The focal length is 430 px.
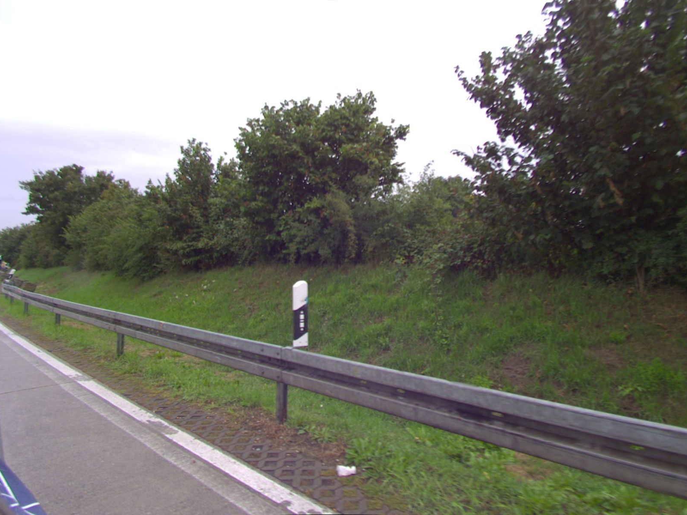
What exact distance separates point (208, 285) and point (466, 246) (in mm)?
7638

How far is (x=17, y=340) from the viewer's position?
26.4ft

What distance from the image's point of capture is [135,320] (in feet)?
38.3

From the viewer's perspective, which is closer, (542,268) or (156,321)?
(542,268)

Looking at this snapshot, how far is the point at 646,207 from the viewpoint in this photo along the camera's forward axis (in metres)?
5.79

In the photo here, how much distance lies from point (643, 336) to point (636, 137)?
239cm

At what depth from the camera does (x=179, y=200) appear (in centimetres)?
1317

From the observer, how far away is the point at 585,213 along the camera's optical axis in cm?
607

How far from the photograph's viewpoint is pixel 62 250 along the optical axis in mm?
35399

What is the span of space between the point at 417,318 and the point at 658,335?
9.93 ft

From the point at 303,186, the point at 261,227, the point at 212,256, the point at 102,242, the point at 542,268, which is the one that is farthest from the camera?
the point at 102,242

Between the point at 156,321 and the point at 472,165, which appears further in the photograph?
the point at 156,321

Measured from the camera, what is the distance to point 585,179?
6.45 m

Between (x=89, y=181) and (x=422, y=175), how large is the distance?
35219 millimetres

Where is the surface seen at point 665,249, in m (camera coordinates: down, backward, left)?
(-0.09, -5.31, -3.92)

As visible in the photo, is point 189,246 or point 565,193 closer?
point 565,193

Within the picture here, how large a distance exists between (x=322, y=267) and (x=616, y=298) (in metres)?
6.02

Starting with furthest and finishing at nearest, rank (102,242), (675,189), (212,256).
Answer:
(102,242), (212,256), (675,189)

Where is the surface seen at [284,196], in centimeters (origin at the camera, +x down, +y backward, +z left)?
(-146, -1050, 145)

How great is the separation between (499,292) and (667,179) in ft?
8.15

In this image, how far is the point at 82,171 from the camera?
35.6 metres

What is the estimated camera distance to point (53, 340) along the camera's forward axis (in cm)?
821

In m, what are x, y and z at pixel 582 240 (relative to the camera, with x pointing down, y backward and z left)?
(-0.25, -6.74, -3.72)
